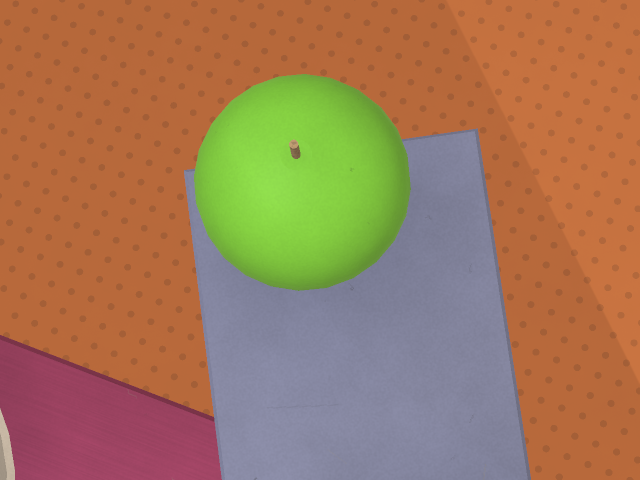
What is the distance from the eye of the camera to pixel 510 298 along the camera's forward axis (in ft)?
6.443

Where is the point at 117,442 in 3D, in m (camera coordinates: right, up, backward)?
(-0.077, -0.077, -1.052)

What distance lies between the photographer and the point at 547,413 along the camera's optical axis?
6.370 ft

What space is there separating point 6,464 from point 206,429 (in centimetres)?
8.6

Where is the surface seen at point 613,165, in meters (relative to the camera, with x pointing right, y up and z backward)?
(0.211, 0.054, -1.984)

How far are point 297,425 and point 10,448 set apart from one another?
0.239 meters

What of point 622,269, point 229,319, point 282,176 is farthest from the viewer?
point 622,269

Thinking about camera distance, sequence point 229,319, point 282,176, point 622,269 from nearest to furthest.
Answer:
point 282,176
point 229,319
point 622,269

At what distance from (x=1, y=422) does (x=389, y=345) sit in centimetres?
25.4

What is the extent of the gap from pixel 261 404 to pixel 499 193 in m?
1.201

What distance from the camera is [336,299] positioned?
2.628 feet

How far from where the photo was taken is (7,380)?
3.480 ft

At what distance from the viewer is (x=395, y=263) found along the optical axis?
0.803 m

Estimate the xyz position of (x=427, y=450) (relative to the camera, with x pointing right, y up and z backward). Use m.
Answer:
(0.031, -0.060, -0.789)

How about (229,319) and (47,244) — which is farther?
(47,244)

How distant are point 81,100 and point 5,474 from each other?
1033 millimetres

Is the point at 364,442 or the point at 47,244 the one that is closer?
the point at 364,442

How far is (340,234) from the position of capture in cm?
75.7

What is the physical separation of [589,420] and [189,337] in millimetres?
290

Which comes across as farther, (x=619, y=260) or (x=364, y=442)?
(x=619, y=260)

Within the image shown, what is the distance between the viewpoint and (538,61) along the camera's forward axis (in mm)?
2007

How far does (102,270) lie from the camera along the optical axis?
1986 millimetres

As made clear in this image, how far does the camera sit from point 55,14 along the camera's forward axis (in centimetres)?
203.7
